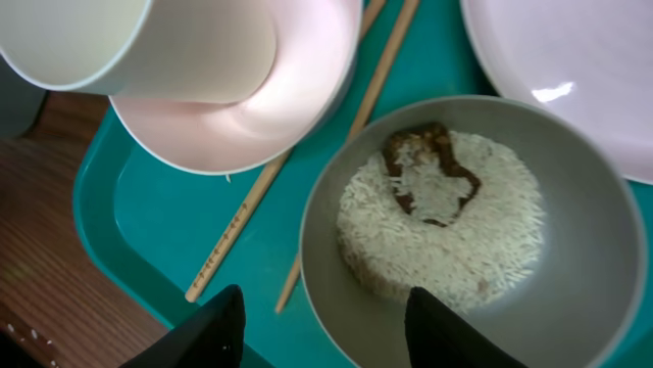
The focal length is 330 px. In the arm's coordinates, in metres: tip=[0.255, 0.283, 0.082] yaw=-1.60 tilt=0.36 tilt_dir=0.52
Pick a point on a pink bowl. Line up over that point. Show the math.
Pink bowl: at (209, 138)
Spot straight below the gripper: (350, 237)
Error right in the picture: about -0.066 m
Error up in the picture: about 0.047 m
Picture right, in the arm's axes = (cos(yaw), sin(yaw)) = (cos(-1.60), sin(-1.60)) = (-0.029, -1.000)
Picture up, in the arm's axes = (-sin(yaw), cos(yaw)) = (1.000, -0.029)
Move = error right * picture right + error up * picture up = -0.066 * (-0.029, -1.000) + 0.047 * (1.000, -0.029) = (0.049, 0.065) m
Target = tip + move = (0.255, 0.283) + (0.049, 0.065) = (0.304, 0.348) m
Length of the move = sqrt(0.049^2 + 0.065^2) = 0.081 m
Lined up before moving (within 0.02 m)? 0.081 >= 0.02, so no
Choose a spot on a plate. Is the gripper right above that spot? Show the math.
Plate: at (565, 50)
Spot straight below the gripper: (350, 237)
Error right in the picture: about 0.092 m
Error up in the picture: about 0.087 m
Picture right, in the arm's axes = (cos(yaw), sin(yaw)) = (cos(-1.60), sin(-1.60)) = (-0.029, -1.000)
Picture up, in the arm's axes = (-sin(yaw), cos(yaw)) = (1.000, -0.029)
Move = error right * picture right + error up * picture up = 0.092 * (-0.029, -1.000) + 0.087 * (1.000, -0.029) = (0.084, -0.095) m
Target = tip + move = (0.255, 0.283) + (0.084, -0.095) = (0.339, 0.188) m
Length of the move = sqrt(0.084^2 + (-0.095)^2) = 0.127 m
Lined up (within 0.02 m)? 0.127 >= 0.02, so no
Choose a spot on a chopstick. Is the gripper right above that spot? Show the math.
Chopstick: at (393, 41)
Spot straight below the gripper: (350, 237)
Error right in the picture: about 0.017 m
Error up in the picture: about 0.094 m
Picture right, in the arm's axes = (cos(yaw), sin(yaw)) = (cos(-1.60), sin(-1.60)) = (-0.029, -1.000)
Picture up, in the arm's axes = (-sin(yaw), cos(yaw)) = (1.000, -0.029)
Move = error right * picture right + error up * picture up = 0.017 * (-0.029, -1.000) + 0.094 * (1.000, -0.029) = (0.094, -0.020) m
Target = tip + move = (0.255, 0.283) + (0.094, -0.020) = (0.349, 0.263) m
Length of the move = sqrt(0.094^2 + (-0.020)^2) = 0.096 m
Lined up (within 0.02 m)? 0.096 >= 0.02, so no
